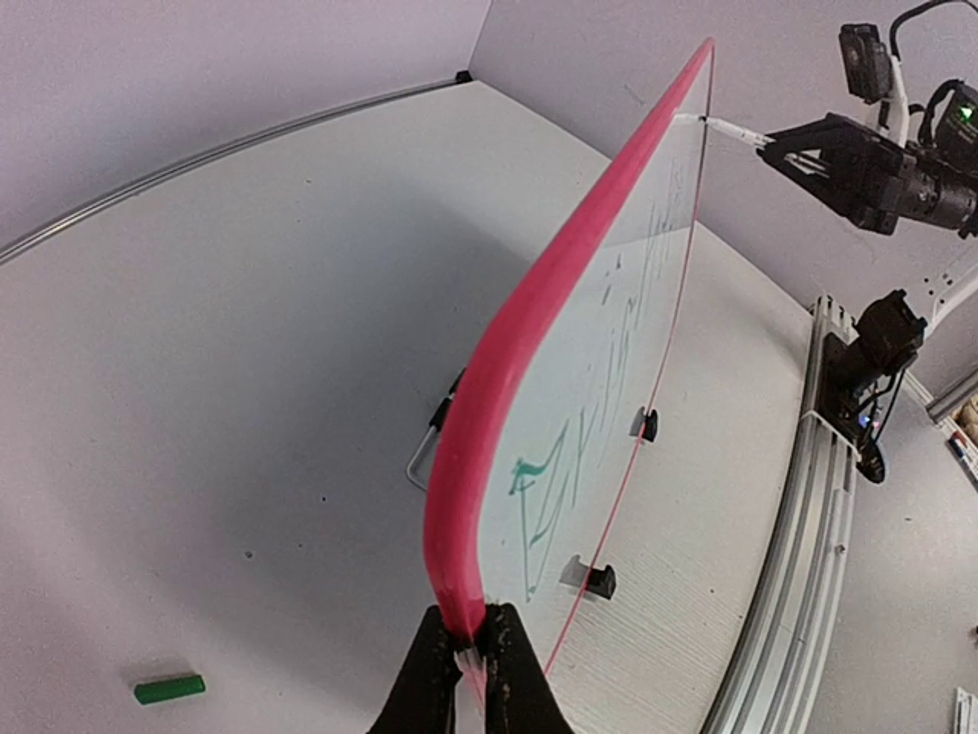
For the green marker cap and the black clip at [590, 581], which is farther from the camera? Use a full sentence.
Seen from the camera, of the green marker cap and the black clip at [590, 581] the further one is the black clip.
